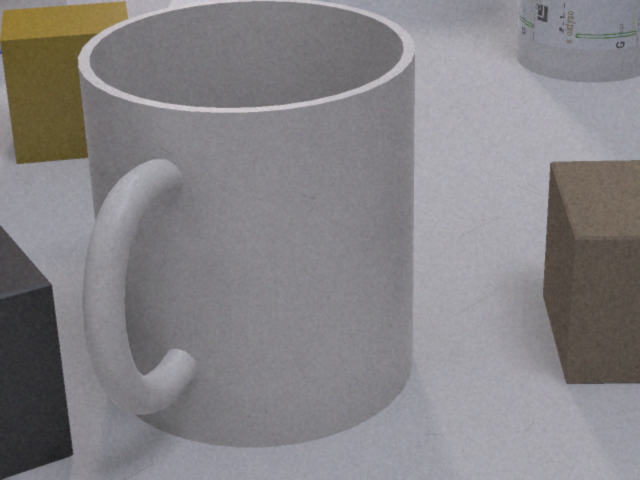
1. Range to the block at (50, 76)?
0.546 metres
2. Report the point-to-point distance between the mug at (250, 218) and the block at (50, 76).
0.218 metres
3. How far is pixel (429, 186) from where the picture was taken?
0.532 metres
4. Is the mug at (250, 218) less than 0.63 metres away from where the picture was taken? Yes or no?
yes
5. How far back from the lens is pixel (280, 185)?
0.351 metres
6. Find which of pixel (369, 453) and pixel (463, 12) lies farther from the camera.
pixel (463, 12)
